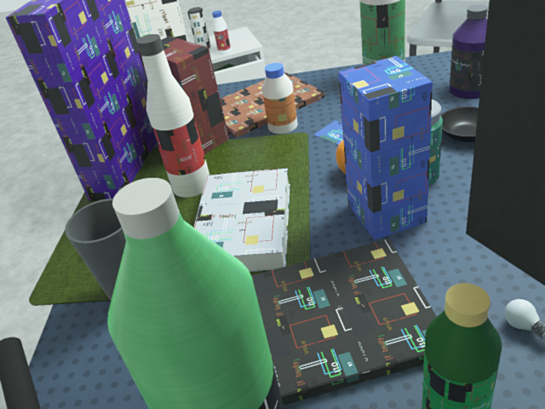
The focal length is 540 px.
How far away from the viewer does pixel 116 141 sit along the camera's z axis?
0.802 meters

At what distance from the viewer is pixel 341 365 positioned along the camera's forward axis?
518 mm

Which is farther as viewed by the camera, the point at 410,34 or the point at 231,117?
the point at 410,34

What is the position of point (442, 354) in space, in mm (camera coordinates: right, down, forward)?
(126, 111, 399)

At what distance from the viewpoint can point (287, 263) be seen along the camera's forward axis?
65.7 centimetres

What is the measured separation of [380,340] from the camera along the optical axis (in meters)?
0.534

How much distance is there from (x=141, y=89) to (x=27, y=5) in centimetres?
23.4

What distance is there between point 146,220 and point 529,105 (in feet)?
0.818

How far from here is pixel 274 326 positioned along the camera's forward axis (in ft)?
1.860

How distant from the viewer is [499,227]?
1.363 ft

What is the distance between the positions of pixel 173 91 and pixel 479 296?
0.477m

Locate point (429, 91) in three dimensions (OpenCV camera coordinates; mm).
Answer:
(166, -119, 567)

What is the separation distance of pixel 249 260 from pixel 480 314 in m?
0.323

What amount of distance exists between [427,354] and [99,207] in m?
0.395

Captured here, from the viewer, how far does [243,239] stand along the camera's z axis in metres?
0.659

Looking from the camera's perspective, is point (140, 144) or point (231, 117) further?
point (231, 117)

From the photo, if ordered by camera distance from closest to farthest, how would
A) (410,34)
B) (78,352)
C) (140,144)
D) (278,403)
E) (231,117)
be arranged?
(278,403) → (78,352) → (140,144) → (231,117) → (410,34)

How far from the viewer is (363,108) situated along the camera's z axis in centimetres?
57.1

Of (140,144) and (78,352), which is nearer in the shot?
(78,352)

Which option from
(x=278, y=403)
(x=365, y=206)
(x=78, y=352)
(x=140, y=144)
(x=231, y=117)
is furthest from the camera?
(x=231, y=117)

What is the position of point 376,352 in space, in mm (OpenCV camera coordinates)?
(102, 144, 524)

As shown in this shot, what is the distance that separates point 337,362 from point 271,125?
481 millimetres

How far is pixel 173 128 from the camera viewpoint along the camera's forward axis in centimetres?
72.4
